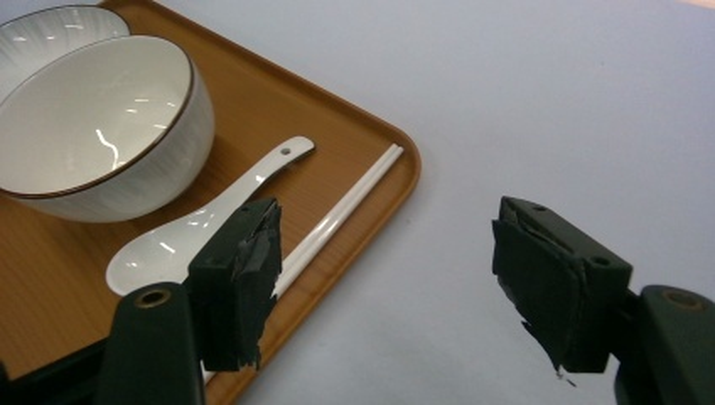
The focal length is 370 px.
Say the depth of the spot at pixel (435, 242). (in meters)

0.200 m

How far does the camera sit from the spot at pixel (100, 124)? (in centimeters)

21.3 cm

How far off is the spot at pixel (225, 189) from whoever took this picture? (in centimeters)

23.3 cm

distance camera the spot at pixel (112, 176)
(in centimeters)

16.4 cm

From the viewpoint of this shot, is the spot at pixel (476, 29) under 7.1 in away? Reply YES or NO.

NO

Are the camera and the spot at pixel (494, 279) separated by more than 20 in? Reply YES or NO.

NO

